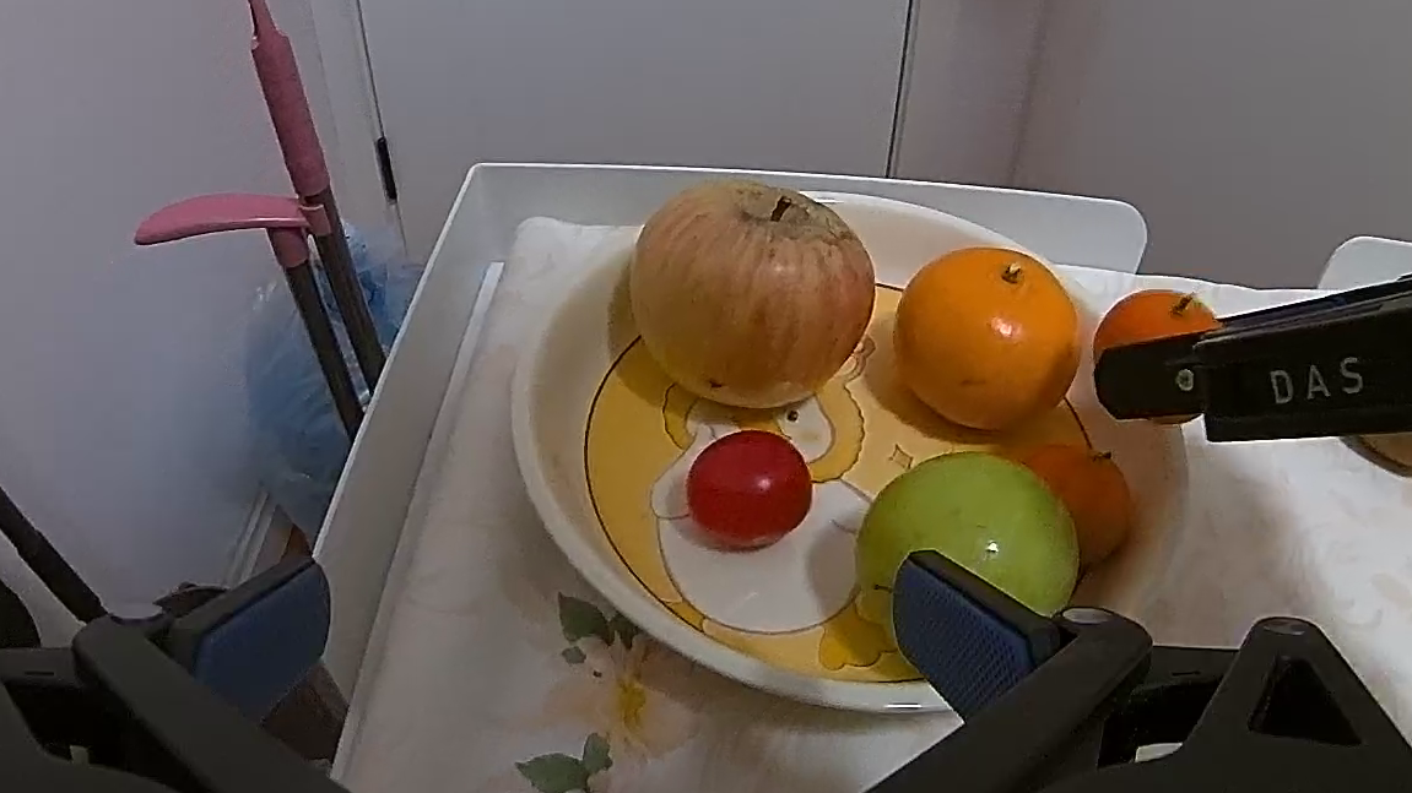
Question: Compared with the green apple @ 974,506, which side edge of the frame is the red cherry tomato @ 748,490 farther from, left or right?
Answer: right

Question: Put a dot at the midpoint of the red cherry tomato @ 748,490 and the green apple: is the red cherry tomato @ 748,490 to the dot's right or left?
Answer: left

